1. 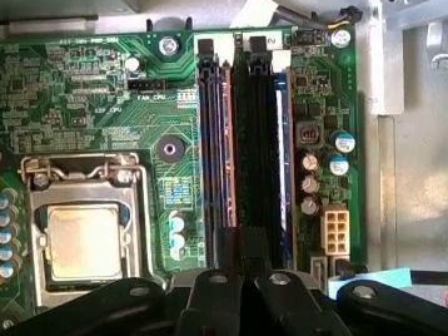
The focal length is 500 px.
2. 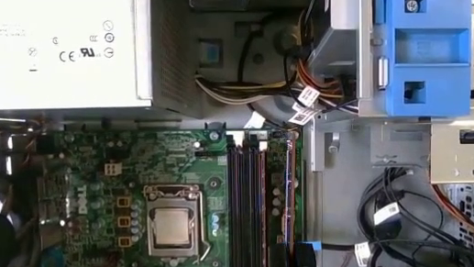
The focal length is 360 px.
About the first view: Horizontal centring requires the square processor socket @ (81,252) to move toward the right.
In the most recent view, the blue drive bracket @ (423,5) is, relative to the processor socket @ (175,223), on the right.
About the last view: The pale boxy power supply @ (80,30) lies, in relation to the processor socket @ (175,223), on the left side of it in the image.
